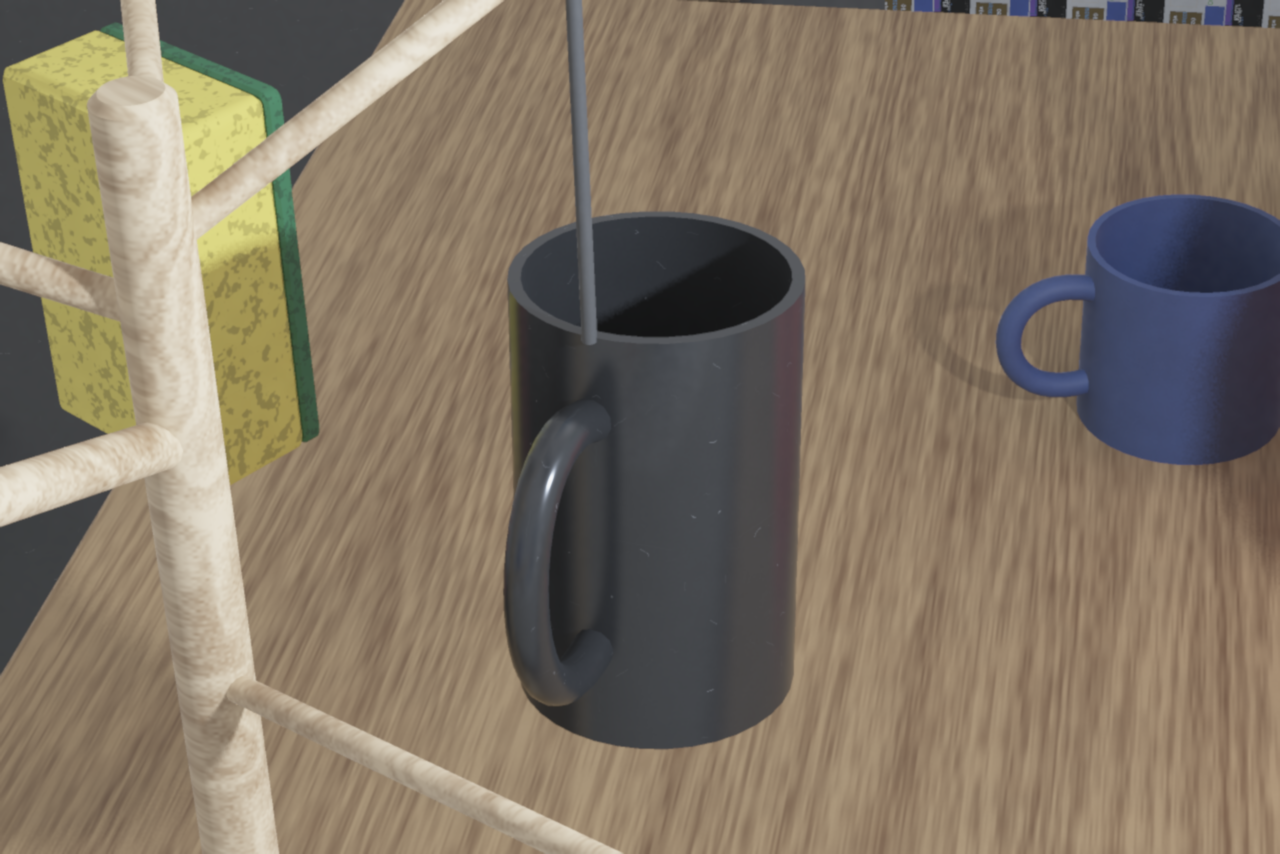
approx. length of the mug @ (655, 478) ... 12.7 centimetres.
